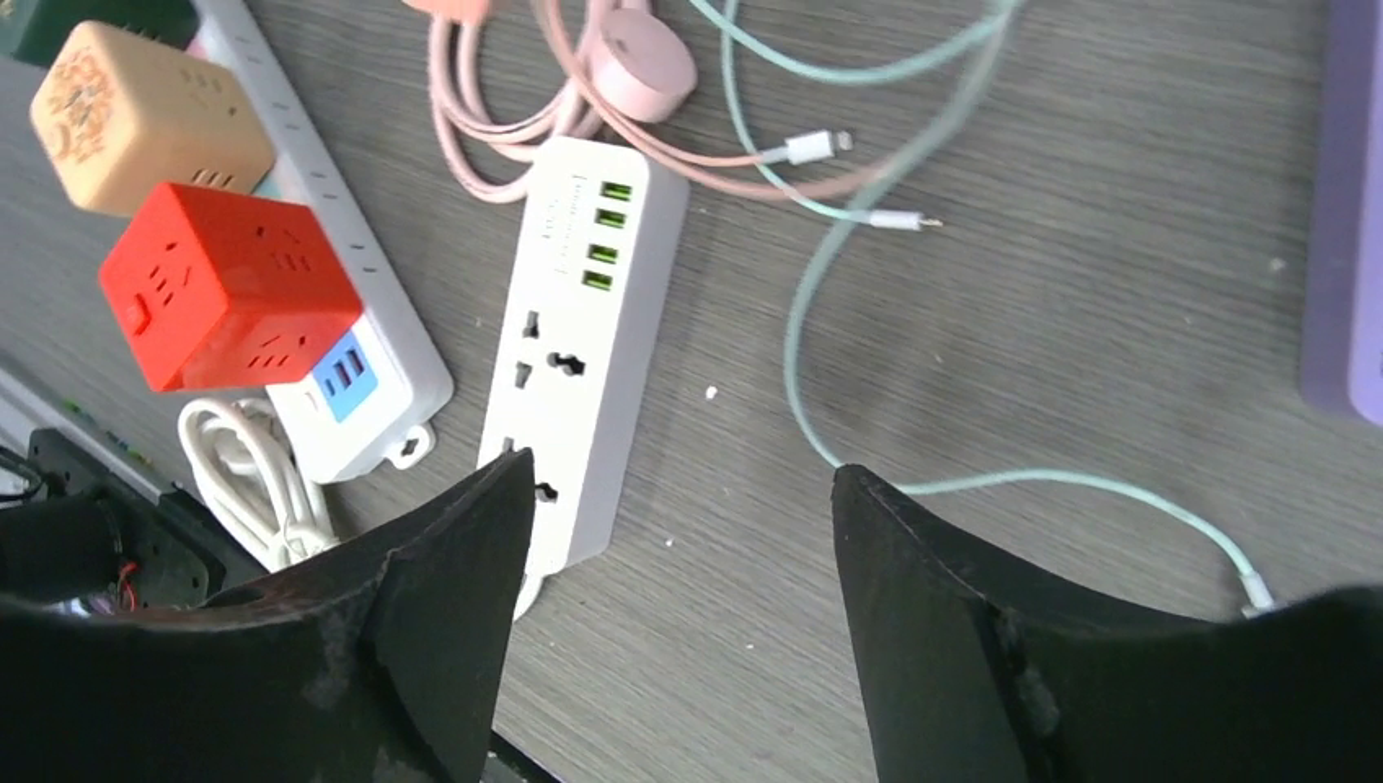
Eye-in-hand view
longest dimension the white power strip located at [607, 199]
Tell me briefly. Around 15.9 cm long.
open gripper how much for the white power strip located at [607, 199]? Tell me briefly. Around 5.7 cm, I'd say.
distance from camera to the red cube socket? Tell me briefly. About 24.7 cm from the camera.
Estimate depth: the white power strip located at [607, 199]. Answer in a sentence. Its depth is about 24.4 cm.
